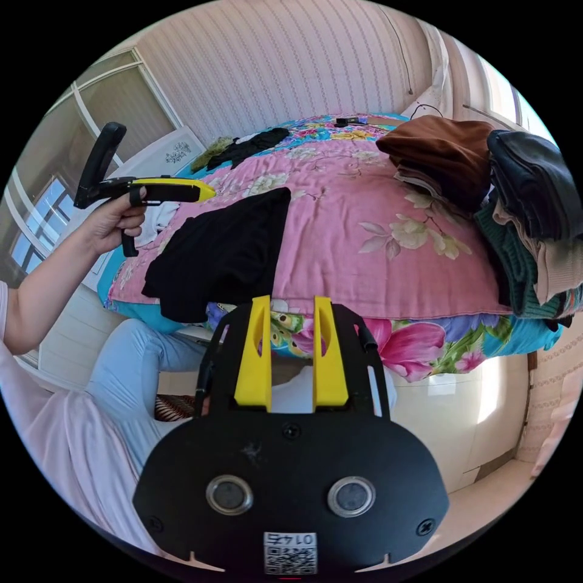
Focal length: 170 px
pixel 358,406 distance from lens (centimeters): 5.4
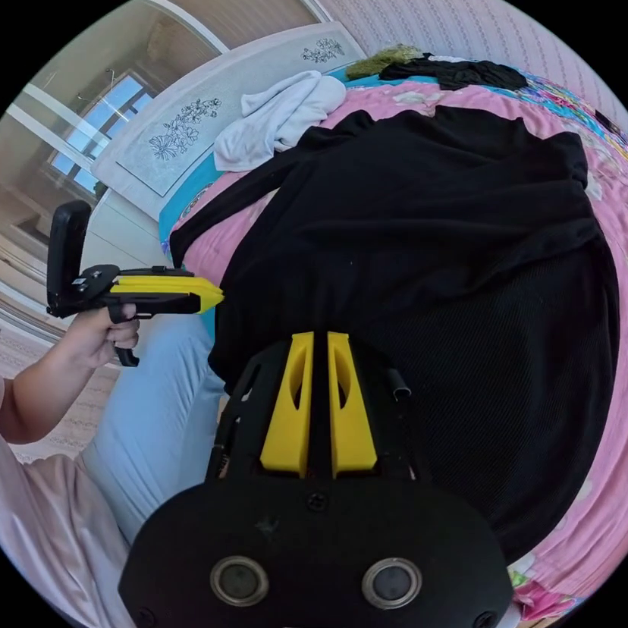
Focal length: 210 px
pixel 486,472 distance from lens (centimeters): 7.2
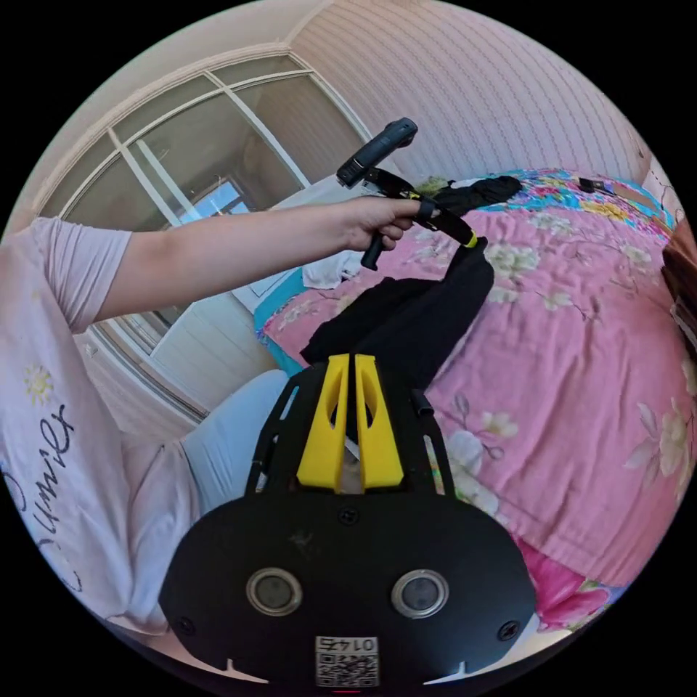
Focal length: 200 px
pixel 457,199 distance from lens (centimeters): 68.9
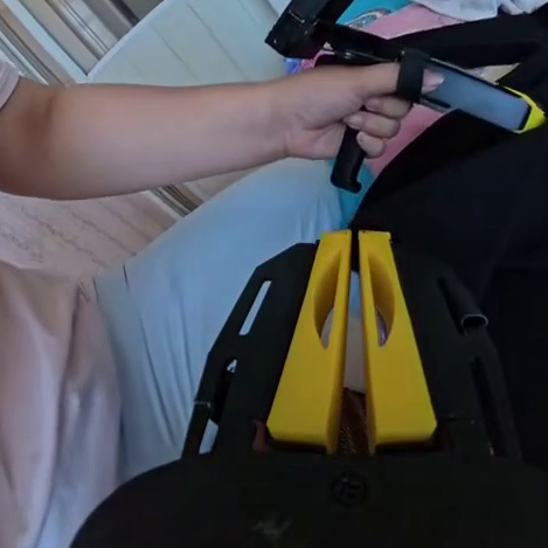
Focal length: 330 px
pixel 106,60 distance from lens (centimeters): 107.4
